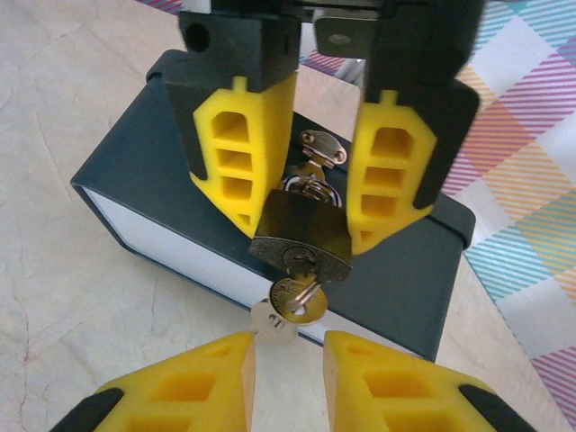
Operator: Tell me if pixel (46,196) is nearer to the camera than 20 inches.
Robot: yep
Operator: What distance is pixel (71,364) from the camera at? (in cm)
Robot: Seen from the camera, pixel (71,364) lies at a depth of 20 centimetres.
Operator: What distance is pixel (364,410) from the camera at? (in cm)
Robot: The camera sees pixel (364,410) at a depth of 6 centimetres.
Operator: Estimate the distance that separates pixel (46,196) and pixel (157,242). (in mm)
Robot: The straight-line distance between pixel (46,196) and pixel (157,242) is 130 millimetres.
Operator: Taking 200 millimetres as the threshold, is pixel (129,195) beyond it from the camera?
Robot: nope
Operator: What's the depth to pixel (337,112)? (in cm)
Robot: Pixel (337,112) is at a depth of 60 centimetres.
